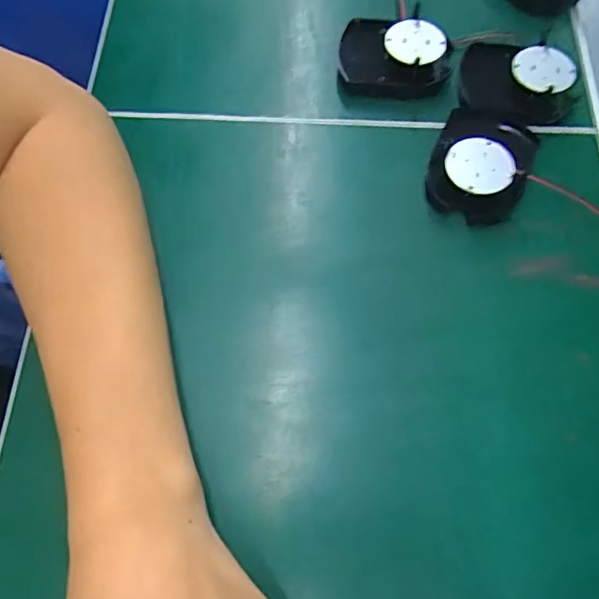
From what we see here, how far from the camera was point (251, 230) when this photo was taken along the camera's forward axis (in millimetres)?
323

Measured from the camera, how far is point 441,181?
31.8 centimetres

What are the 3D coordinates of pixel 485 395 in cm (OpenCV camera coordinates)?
(9.7, 5.0, 27.4)

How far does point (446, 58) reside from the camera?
1.153 ft

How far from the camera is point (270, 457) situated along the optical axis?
0.28 m

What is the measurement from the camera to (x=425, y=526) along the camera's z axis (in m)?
0.26

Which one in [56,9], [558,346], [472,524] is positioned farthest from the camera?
[56,9]

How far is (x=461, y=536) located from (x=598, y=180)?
0.24 m

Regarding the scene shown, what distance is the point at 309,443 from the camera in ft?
0.90

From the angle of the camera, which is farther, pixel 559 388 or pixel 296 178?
pixel 296 178

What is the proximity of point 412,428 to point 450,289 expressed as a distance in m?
0.08

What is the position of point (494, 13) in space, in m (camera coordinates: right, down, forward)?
(0.153, -0.224, 0.411)

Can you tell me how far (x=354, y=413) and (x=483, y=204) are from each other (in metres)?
0.14

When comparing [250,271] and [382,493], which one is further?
[250,271]

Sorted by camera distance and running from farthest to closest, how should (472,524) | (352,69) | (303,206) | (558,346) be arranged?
(352,69) > (303,206) > (558,346) > (472,524)

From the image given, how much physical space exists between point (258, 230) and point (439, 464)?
0.17m

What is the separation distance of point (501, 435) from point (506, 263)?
102 mm

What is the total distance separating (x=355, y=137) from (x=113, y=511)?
10.19 inches

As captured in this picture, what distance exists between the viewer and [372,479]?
26.7cm

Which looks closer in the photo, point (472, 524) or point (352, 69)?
point (472, 524)

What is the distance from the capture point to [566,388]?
0.912 feet

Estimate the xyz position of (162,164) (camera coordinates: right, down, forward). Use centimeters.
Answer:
(-9.2, -9.1, 35.3)

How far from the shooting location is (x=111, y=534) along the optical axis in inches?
8.13
